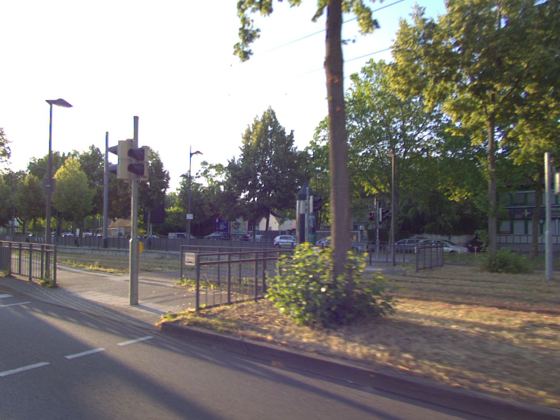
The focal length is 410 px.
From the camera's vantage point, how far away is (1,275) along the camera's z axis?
11.3 meters

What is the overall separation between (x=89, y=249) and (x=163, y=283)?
808 inches

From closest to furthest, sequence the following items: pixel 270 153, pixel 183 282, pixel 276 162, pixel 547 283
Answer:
pixel 183 282, pixel 547 283, pixel 276 162, pixel 270 153

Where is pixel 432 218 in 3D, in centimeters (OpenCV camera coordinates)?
(1588, 87, 4462)

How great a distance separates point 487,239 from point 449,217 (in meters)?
27.5

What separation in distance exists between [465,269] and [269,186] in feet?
64.4

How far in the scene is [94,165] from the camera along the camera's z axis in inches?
2089

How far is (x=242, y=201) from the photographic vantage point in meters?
37.7

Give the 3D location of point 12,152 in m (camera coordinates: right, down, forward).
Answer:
(-13.22, -2.78, 19.01)

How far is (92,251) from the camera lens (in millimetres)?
25636

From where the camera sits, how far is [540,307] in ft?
24.7

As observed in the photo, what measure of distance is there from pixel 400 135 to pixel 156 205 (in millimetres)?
17534

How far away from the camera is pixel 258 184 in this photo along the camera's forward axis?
1332 inches

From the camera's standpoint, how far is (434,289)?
9903 mm

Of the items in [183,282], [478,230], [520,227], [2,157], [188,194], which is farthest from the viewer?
[520,227]

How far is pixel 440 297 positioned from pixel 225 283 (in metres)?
4.64

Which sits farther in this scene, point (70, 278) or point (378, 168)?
point (378, 168)

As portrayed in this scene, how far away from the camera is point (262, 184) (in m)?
37.5

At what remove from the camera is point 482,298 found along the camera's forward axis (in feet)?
27.6

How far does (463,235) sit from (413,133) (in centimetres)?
1523

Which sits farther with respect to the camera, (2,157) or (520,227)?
(520,227)

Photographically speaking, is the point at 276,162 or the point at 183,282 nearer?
the point at 183,282

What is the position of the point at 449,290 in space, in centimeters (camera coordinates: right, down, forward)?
(380, 178, 962)
